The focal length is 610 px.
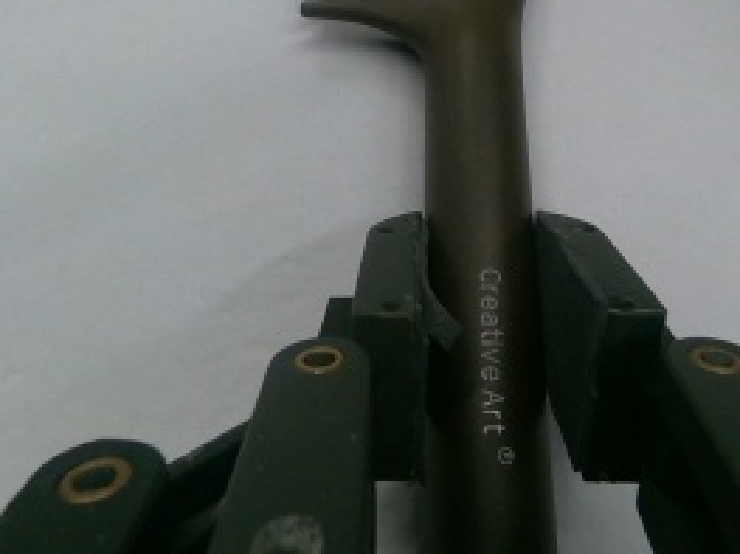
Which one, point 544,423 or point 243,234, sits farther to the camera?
point 243,234

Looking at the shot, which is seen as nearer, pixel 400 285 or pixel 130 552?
pixel 130 552

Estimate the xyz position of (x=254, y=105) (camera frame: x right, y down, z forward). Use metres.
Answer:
(-0.023, -0.035, 0.127)

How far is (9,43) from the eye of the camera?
0.13 m

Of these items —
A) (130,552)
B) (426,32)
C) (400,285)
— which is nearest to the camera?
(130,552)

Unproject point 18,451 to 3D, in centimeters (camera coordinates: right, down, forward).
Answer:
(-5.8, 2.9, 10.6)

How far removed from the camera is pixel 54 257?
0.12 metres

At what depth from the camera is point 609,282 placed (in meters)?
0.07

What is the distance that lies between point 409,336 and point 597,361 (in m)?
0.02

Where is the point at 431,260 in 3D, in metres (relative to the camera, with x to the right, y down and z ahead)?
(0.010, -0.003, 0.094)

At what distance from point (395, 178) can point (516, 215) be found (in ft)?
0.11

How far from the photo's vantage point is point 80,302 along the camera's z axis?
114 millimetres

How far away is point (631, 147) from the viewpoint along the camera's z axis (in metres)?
0.12

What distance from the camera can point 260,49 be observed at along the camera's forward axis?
0.13 meters

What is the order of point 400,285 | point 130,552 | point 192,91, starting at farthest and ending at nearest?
point 192,91
point 400,285
point 130,552

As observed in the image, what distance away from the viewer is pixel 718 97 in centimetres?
12.5

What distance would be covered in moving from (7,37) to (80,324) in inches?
2.70

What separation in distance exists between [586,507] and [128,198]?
10.0 cm

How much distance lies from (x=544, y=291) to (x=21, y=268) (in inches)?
3.68

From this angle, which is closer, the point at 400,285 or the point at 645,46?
the point at 400,285

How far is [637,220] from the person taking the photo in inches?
4.57

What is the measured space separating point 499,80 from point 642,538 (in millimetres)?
79

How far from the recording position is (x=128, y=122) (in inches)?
4.96
